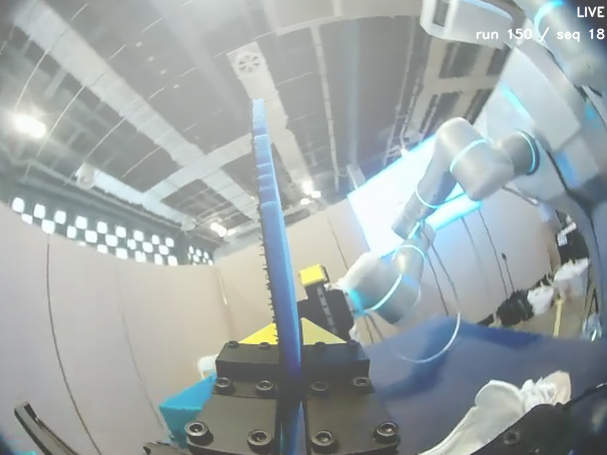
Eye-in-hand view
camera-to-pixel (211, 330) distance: 2.4 meters
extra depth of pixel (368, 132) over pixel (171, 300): 3.5 meters
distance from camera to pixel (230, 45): 2.9 meters
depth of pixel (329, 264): 2.3 meters
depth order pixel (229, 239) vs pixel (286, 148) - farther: pixel (229, 239)
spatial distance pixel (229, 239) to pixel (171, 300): 5.2 meters
